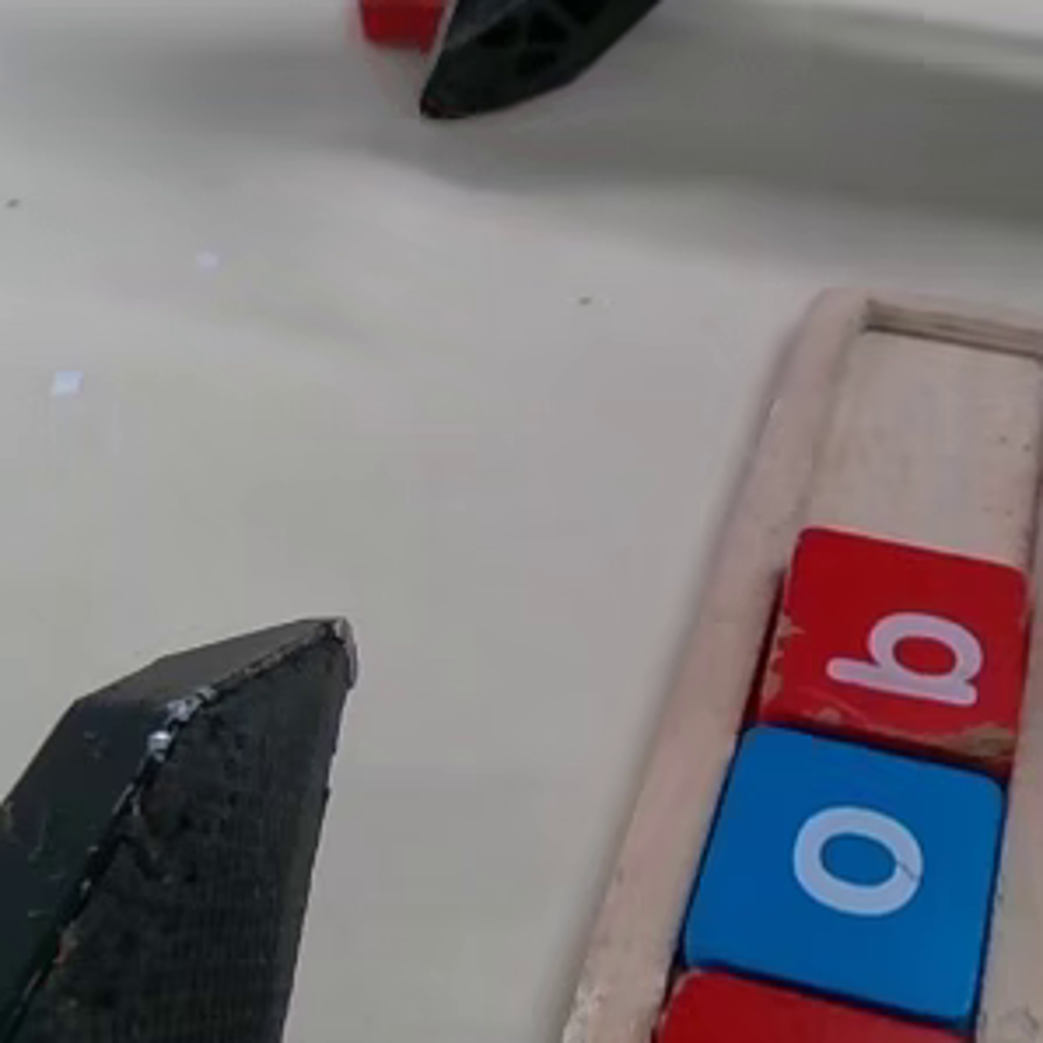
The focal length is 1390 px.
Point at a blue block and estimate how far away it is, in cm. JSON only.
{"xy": [845, 883], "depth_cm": 14.7}
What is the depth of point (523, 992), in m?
0.147
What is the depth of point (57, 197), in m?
0.239
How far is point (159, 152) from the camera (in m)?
0.250
